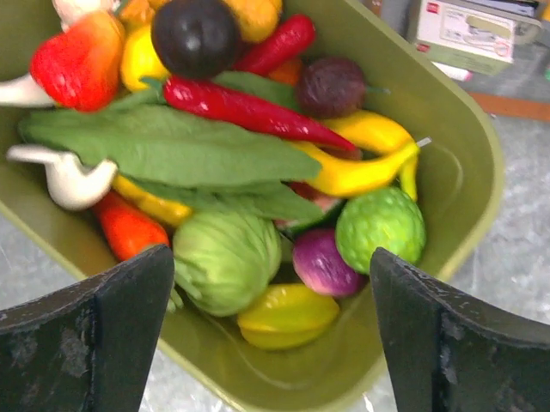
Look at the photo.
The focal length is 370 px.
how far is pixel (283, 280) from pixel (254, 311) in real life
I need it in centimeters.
Best guess: 5.2 cm.
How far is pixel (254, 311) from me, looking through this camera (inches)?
I'd say 13.3 in.
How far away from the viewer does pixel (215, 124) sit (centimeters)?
Somewhere near 30.6 cm.
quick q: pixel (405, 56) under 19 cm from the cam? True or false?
false
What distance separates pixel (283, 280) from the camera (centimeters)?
Around 37.9 cm.
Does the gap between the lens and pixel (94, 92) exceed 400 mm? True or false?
false
